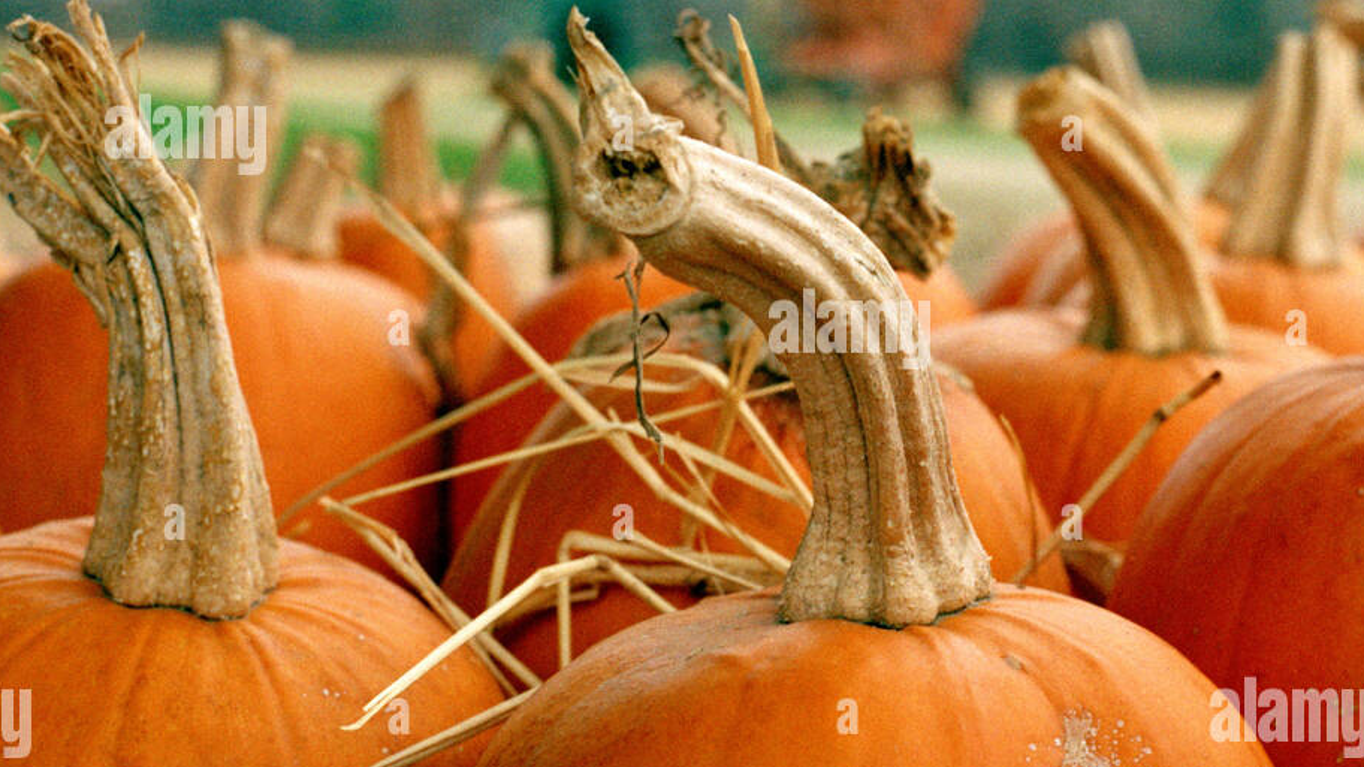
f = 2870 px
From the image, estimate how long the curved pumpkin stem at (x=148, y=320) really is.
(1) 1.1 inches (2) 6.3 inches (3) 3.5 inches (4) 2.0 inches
2

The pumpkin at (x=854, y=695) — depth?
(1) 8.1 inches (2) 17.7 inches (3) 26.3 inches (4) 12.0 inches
3

